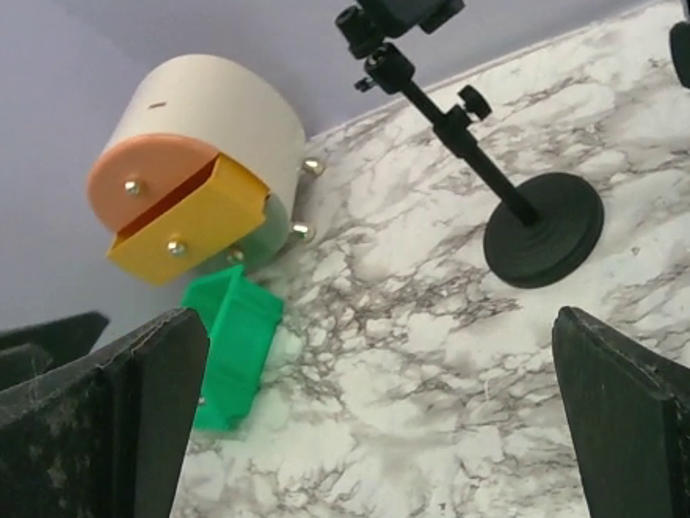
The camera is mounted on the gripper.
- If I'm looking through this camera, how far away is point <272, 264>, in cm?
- 85.6 centimeters or so.
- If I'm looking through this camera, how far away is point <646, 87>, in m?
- 0.528 meters, roughly.
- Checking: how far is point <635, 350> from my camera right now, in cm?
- Its depth is about 10.6 centimeters.
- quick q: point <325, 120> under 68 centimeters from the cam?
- no
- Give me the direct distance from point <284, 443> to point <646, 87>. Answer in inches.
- It's about 19.4 inches.
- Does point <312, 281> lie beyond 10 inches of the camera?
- yes
